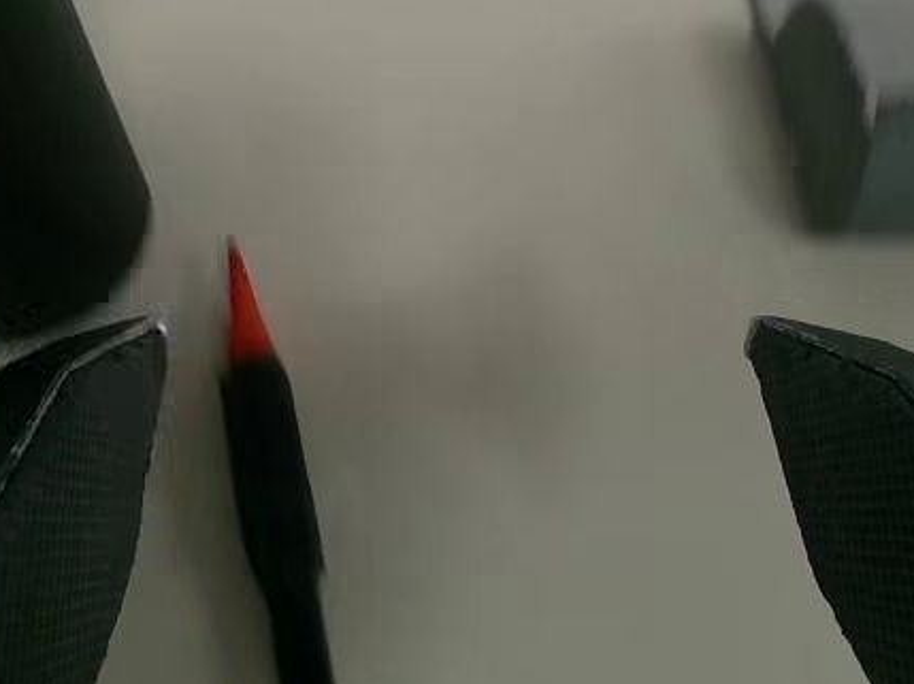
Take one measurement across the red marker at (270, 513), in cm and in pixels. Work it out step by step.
True span ≈ 1.4 cm
Endpoints: (240, 519), (313, 505)
Span in the image = √((313 - 240)² + (519 - 505)²) = 74 px
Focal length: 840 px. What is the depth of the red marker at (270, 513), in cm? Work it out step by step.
Depth = focal length × true span / span in the image = 840 × 1.4 / 74 = 15.9 cm
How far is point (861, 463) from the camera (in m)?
0.078
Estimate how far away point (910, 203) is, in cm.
17.4
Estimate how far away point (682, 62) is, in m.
0.209
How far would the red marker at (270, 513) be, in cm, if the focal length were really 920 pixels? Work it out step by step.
Depth = focal length × true span / span in the image = 920 × 1.4 / 74 = 17.4 cm
